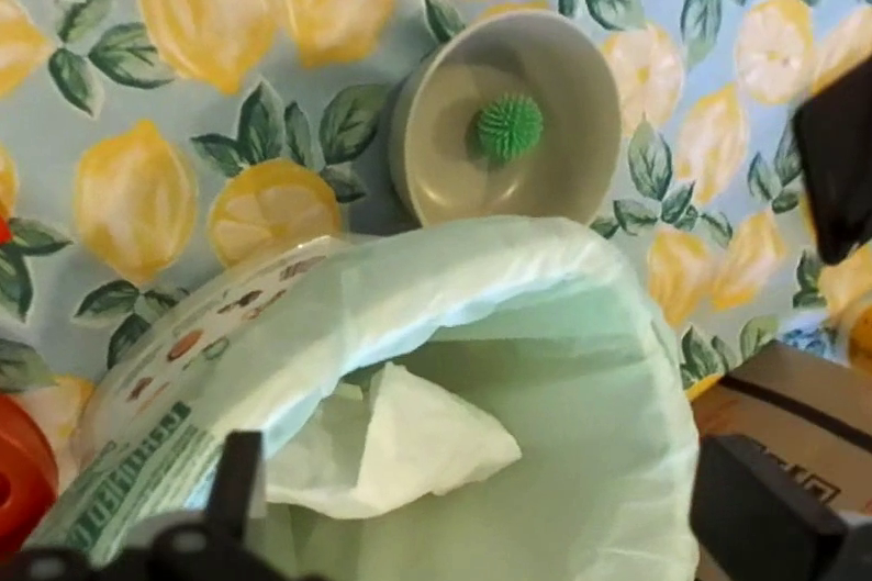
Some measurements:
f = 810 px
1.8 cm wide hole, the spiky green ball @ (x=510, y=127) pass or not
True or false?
false
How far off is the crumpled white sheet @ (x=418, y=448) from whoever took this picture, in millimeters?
Depth: 362 mm.
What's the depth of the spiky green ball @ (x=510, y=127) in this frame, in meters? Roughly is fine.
Close to 0.48 m.
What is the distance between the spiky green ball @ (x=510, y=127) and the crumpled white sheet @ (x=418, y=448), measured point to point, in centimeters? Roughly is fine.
I'd say 23 cm.
